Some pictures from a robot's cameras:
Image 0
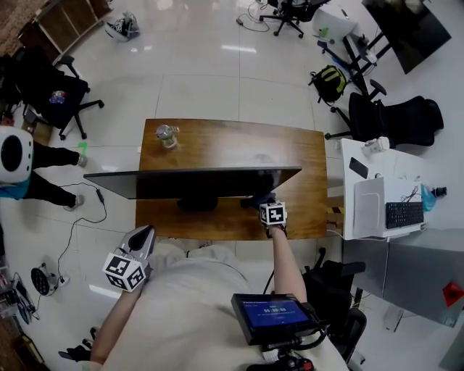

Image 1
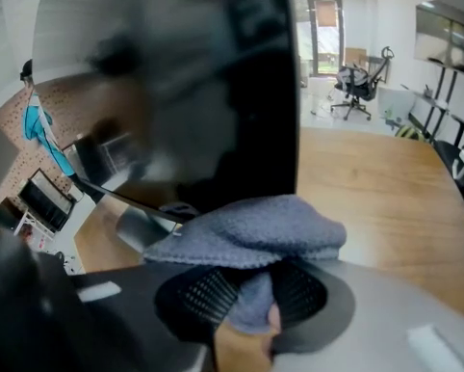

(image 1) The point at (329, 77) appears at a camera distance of 3.1 meters.
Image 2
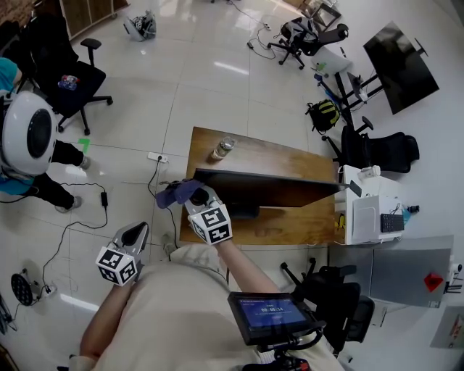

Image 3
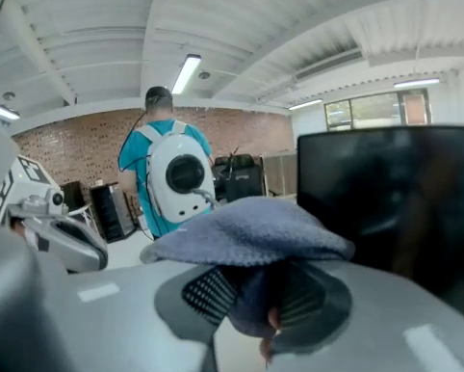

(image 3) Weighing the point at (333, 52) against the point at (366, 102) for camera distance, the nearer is the point at (333, 52).
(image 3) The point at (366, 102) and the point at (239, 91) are 4.0 meters apart.
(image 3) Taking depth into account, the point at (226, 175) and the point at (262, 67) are 2.4 meters apart.
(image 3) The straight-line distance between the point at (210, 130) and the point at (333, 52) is 3.3 meters.
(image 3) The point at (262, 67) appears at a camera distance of 2.3 meters.
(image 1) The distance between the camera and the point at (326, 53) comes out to 2.6 meters.
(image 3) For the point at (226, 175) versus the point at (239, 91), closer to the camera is the point at (226, 175).
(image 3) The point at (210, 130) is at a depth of 3.6 meters.
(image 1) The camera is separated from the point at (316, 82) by 2.9 meters.
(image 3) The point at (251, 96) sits 3.9 meters from the camera.
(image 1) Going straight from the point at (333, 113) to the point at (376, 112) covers 0.8 meters.
